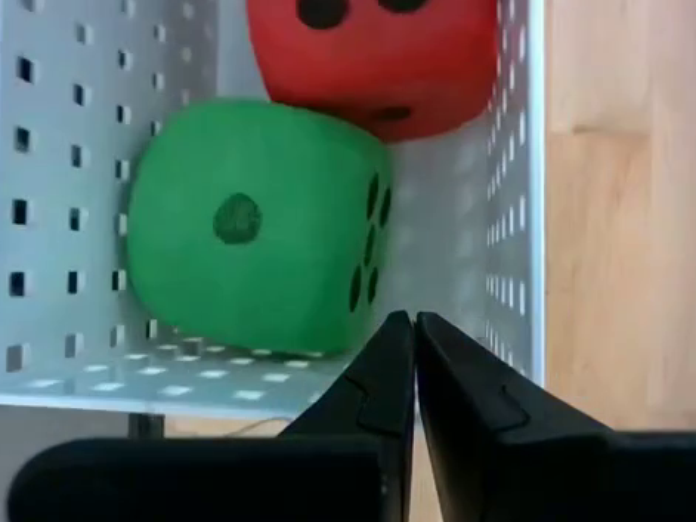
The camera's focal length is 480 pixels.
Q: I'm trying to tell which is farther from the camera, the green die at (257, 224) or the spot at (659, 163).
A: the spot at (659, 163)
Q: Tell me the distance between the camera and the red die at (376, 53).
A: 156 millimetres
Q: Roughly how far is the spot at (238, 365) from the green die at (257, 224) in the actual scene?
A: 55 millimetres
